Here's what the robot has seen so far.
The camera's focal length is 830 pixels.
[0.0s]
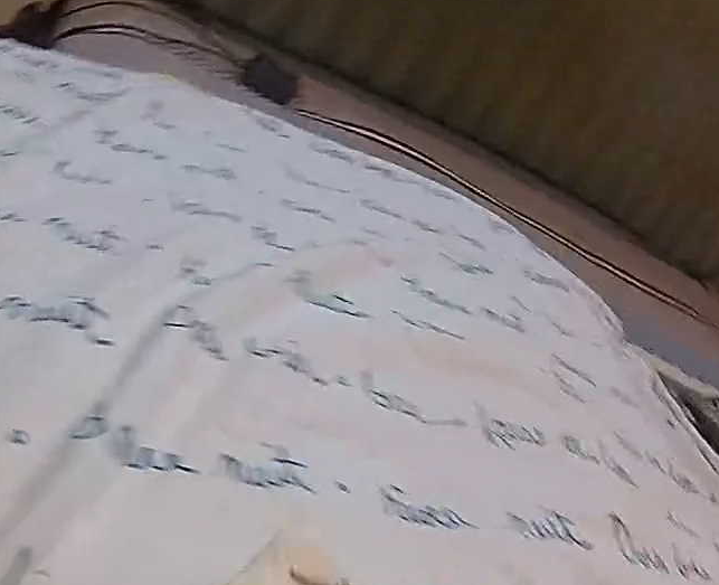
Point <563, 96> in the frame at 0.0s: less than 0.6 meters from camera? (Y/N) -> N.
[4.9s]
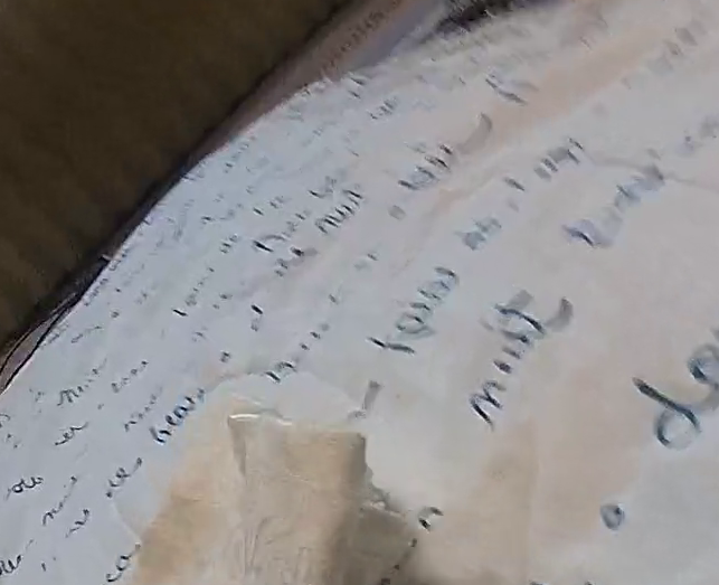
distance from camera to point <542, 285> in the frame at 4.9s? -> Around 0.2 meters.
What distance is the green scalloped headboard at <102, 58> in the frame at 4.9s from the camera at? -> Around 1.5 meters.
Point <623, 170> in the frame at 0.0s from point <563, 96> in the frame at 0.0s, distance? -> Around 0.2 meters.
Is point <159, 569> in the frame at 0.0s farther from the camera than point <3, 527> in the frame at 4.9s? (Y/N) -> N.
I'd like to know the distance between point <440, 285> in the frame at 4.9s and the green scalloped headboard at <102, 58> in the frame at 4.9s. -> Around 1.4 meters.
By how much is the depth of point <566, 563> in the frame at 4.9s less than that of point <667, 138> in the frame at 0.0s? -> 1.4 meters.
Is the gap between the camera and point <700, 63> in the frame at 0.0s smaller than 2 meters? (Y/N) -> Y.
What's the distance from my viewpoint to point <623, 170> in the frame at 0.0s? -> Around 1.6 meters.
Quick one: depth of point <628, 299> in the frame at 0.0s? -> Around 1.1 meters.
